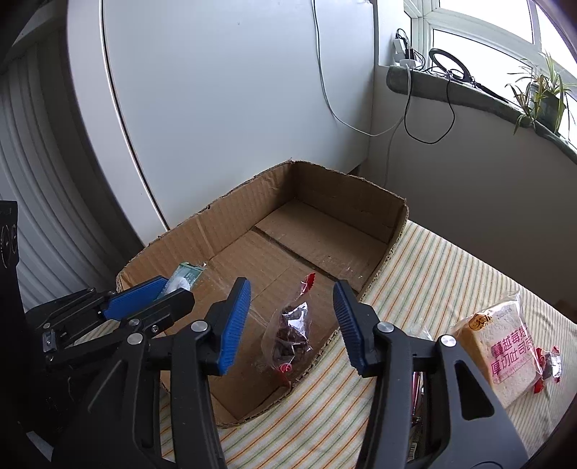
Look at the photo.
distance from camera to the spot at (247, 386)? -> 14.0 cm
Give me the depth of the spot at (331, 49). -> 32.9 cm
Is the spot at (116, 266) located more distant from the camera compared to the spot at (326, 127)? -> no
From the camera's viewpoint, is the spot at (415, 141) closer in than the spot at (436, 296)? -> no
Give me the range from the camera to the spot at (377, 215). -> 23.7 cm
